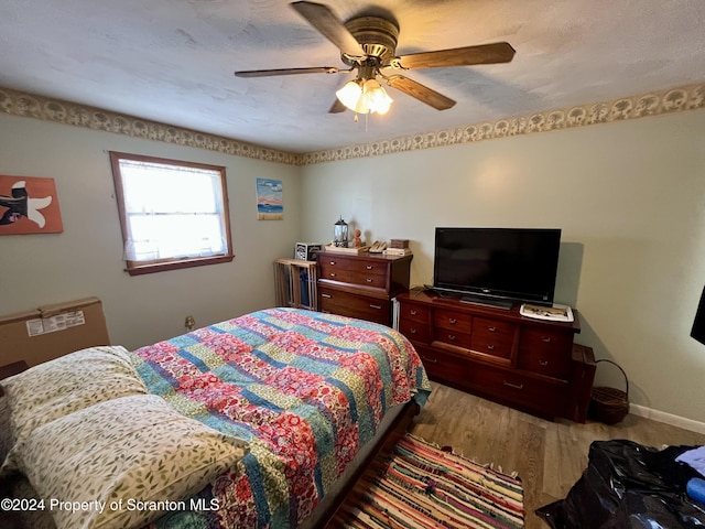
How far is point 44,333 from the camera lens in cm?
196

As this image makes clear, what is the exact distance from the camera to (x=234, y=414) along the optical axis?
3.78 feet

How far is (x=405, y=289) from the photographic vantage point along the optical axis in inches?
119

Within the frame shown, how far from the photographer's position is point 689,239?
6.19ft

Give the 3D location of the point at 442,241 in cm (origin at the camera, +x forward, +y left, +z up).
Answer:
(260, -85, 21)

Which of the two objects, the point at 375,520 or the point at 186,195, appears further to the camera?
the point at 186,195

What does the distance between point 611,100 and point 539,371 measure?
2.06m

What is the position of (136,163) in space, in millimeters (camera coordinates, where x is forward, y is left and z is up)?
(2428, 1921, 895)

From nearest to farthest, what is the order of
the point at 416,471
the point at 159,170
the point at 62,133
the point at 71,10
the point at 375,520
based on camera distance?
1. the point at 71,10
2. the point at 375,520
3. the point at 416,471
4. the point at 62,133
5. the point at 159,170

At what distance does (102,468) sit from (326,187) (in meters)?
3.35

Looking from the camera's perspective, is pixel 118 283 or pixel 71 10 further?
pixel 118 283

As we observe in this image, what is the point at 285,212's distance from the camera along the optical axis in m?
3.76

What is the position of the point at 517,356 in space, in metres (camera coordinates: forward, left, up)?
(2.14, -1.29, -0.72)

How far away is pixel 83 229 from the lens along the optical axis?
85.8 inches

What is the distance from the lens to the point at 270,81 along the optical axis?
1.65m

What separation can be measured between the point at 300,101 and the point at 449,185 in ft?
5.29

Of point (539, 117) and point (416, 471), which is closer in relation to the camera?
point (416, 471)

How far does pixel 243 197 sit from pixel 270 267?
37.3 inches

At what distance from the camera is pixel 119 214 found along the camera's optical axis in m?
2.35

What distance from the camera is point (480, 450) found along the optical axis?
185cm

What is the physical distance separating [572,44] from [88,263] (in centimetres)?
348

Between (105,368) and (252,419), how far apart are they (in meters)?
0.66

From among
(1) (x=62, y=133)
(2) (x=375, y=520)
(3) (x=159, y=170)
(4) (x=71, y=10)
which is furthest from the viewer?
(3) (x=159, y=170)
